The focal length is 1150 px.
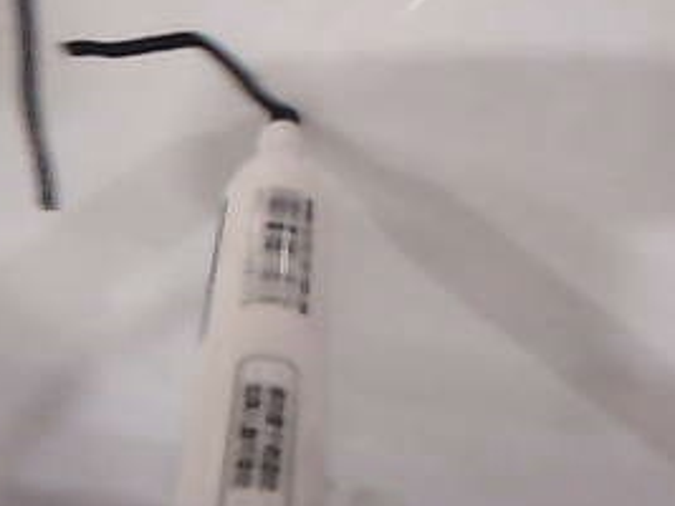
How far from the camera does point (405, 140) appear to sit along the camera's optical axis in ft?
0.568

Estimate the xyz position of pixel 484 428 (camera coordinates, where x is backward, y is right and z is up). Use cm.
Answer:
(-20.3, 2.5, -3.0)

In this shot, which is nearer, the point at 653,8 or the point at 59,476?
the point at 653,8

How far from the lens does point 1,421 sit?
233mm

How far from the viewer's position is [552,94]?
0.534ft

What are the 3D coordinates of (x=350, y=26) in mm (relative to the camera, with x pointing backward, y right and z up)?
(-164, 2, 33)

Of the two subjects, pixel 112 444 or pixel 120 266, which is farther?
pixel 112 444

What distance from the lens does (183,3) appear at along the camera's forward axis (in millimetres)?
169

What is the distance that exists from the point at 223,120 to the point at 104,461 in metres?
0.086

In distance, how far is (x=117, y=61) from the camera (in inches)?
6.98

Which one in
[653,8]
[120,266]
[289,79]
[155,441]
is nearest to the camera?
[653,8]

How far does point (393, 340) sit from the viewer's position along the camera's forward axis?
19.7cm

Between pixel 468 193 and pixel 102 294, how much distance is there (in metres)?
0.071

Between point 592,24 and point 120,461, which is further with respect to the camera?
point 120,461

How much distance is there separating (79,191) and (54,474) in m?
0.071

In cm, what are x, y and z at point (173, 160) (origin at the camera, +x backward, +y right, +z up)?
(-18.6, -2.7, 1.5)

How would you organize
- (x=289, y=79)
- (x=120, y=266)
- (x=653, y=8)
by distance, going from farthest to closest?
(x=120, y=266) > (x=289, y=79) > (x=653, y=8)

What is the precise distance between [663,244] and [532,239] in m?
0.019

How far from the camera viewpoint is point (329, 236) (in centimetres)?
15.7

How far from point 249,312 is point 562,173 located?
6.0 centimetres

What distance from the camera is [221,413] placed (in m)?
0.120

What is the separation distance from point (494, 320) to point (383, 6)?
0.186ft

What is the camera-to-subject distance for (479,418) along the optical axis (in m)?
0.202
